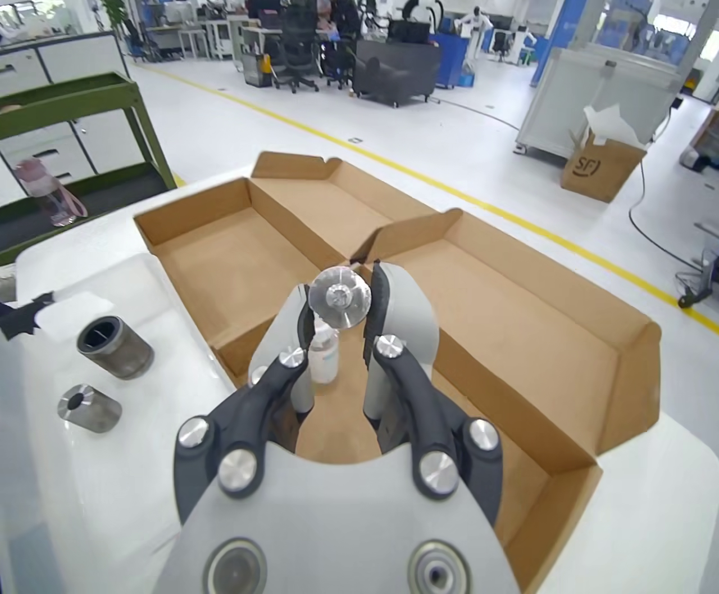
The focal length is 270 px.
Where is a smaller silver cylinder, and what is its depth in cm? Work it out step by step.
Location: (90, 408)
Edge pixels: (82, 427), (98, 390)
Size in pixels = sqrt((98 - 82)^2 + (427 - 390)^2) = 40 px
Physical size ≈ 4.2 cm
Depth = focal length * physical size / size in pixels = 270 * 4.2 / 40 = 28.4 cm
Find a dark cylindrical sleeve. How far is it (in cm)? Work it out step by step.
Location: (115, 347)
Edge pixels: (86, 326), (148, 368)
Size in pixels = sqrt((148 - 86)^2 + (368 - 326)^2) = 75 px
Physical size ≈ 8.3 cm
Depth = focal length * physical size / size in pixels = 270 * 8.3 / 75 = 29.9 cm
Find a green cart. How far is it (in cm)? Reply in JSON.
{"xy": [75, 107], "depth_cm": 58.9}
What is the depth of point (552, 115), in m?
1.862
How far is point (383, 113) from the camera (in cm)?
289.1
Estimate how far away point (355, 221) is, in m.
0.490
